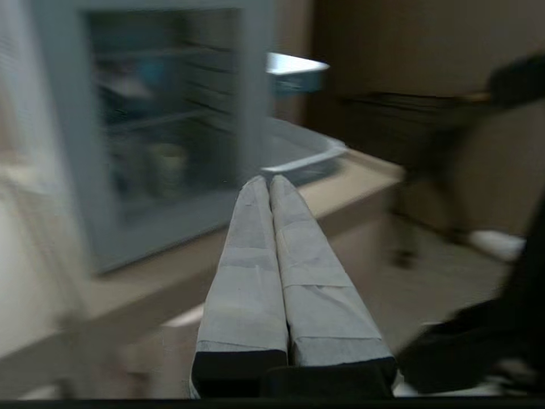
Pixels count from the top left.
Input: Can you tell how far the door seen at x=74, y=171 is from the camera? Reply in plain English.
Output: Seen from the camera, the door seen at x=74, y=171 lies at a depth of 53.4 centimeters.
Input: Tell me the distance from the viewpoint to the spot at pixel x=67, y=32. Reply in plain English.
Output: In this image, the depth of the spot at pixel x=67, y=32 is roughly 46.4 centimeters.
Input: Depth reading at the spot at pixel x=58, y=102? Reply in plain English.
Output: Seen from the camera, the spot at pixel x=58, y=102 lies at a depth of 48.8 centimeters.
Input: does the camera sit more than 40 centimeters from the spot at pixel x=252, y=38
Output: yes
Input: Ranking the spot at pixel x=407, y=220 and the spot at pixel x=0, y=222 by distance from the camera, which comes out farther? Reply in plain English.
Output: For the spot at pixel x=407, y=220 versus the spot at pixel x=0, y=222, the deeper object is the spot at pixel x=407, y=220.
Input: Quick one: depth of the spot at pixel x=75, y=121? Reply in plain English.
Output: The spot at pixel x=75, y=121 sits 51.1 centimeters from the camera.
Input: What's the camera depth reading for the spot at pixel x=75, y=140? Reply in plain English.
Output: The range from the camera to the spot at pixel x=75, y=140 is 52.0 centimeters.
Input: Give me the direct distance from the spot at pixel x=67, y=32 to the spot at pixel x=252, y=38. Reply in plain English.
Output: The spot at pixel x=252, y=38 lies at a distance from the spot at pixel x=67, y=32 of about 29.9 centimeters.
